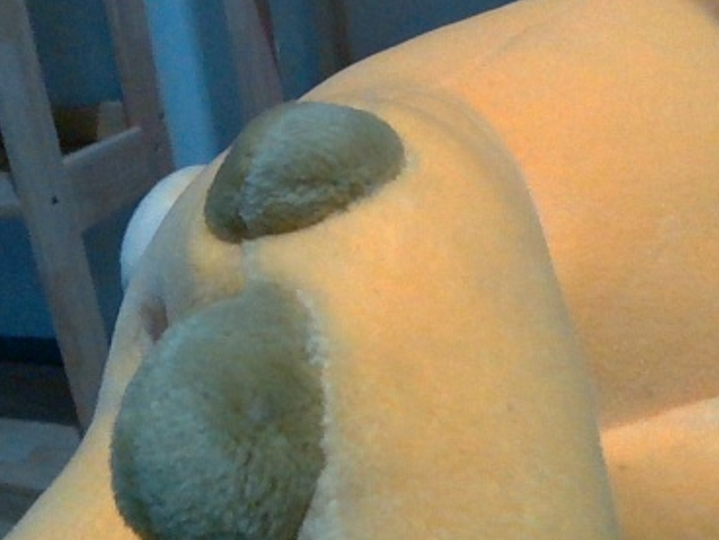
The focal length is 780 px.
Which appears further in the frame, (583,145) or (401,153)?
(583,145)

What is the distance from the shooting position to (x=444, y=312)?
7.1 centimetres

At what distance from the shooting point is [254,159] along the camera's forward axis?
0.241 ft

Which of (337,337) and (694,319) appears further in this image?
(694,319)

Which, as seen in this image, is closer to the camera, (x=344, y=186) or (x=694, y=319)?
(x=344, y=186)

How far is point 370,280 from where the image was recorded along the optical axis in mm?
70

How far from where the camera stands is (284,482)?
0.061m

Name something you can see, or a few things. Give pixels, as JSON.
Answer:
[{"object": "toy", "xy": [536, 347]}]

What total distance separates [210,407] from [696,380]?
0.081 meters

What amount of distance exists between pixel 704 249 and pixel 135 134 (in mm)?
898

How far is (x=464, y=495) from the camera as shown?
6.6 centimetres

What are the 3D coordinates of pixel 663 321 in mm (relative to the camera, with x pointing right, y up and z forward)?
(44, -7, 114)

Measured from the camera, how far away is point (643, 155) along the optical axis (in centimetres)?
12.1

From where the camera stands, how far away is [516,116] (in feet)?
0.393

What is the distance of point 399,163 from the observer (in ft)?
0.253

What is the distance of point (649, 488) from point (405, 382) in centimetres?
5.3

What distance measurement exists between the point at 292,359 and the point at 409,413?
0.036 feet

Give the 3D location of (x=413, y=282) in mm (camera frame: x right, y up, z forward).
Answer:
(5, -1, 71)
